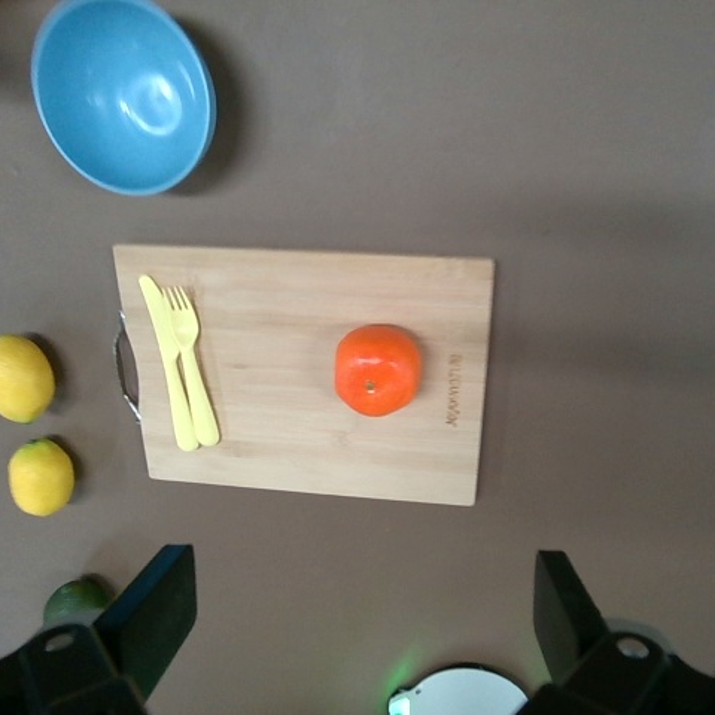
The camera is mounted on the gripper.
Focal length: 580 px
In this image, the depth of the wooden cutting board located at x=276, y=312 is roughly 0.51m.
Measured across, the wooden cutting board located at x=276, y=312 comes to 0.32m.
